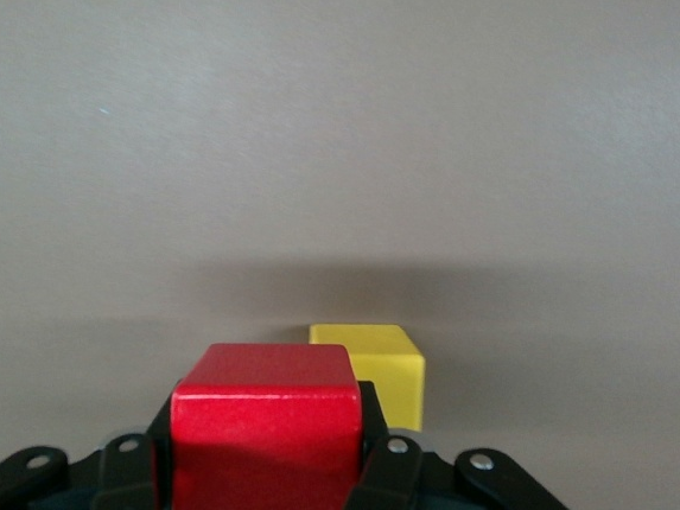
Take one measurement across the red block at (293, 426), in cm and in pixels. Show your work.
Physical span ≈ 4.9 cm
Opposite edges: (171, 426), (361, 426)
Apparent span = 361 - 171 = 190 px
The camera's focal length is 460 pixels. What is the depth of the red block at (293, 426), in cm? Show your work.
Depth = focal length · physical span / apparent span = 460 · 4.9 / 190 = 11.9 cm
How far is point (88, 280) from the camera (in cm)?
25.0
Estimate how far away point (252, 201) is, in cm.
24.7
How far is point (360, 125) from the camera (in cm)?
24.4
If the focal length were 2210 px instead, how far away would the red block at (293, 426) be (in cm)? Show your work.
Depth = focal length · physical span / apparent span = 2210 · 4.9 / 190 = 57.0 cm
